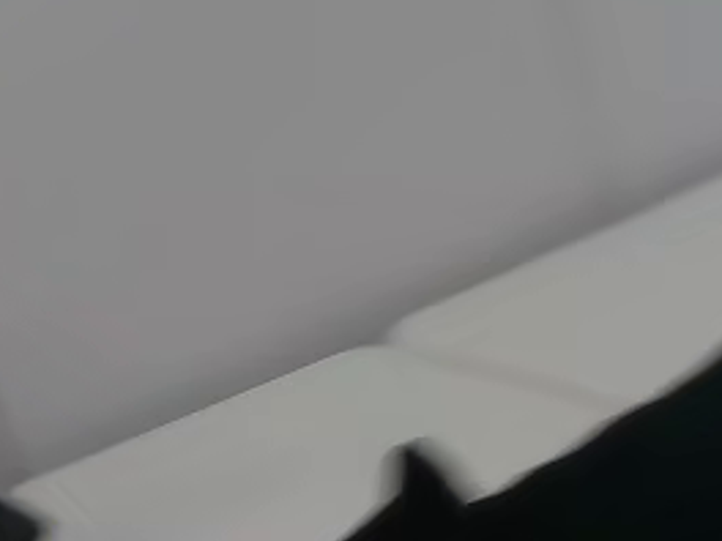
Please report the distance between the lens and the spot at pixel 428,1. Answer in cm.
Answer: approx. 92 cm
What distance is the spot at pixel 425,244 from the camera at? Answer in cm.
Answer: approx. 94 cm
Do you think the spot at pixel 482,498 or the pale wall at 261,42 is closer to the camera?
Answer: the spot at pixel 482,498
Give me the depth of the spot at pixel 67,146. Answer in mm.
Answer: approx. 830 mm
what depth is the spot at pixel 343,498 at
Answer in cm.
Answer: approx. 69 cm
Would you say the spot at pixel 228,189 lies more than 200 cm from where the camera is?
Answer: no
